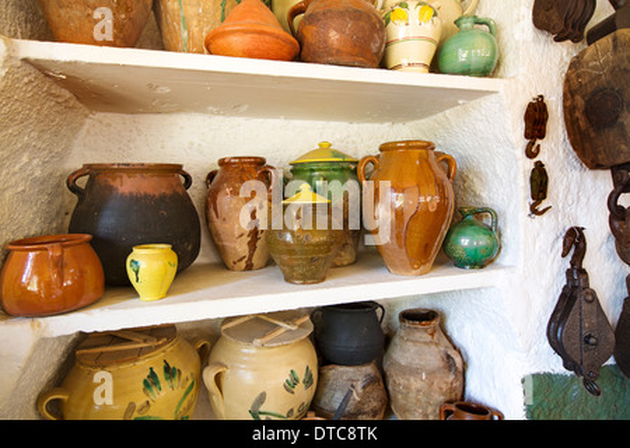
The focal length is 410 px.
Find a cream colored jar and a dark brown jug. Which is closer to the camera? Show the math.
Cream colored jar: pixel (262, 368), depth ≈ 88.2 cm
Dark brown jug: pixel (135, 213), depth ≈ 79.4 cm
Depths: 79.4 < 88.2
Answer: dark brown jug
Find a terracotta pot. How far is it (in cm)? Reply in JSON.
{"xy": [129, 378], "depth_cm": 79.6}
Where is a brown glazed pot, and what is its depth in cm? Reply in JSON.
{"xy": [413, 206], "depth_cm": 84.7}
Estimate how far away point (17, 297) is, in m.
0.655
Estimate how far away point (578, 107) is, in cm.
89.4
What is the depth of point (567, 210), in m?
0.942
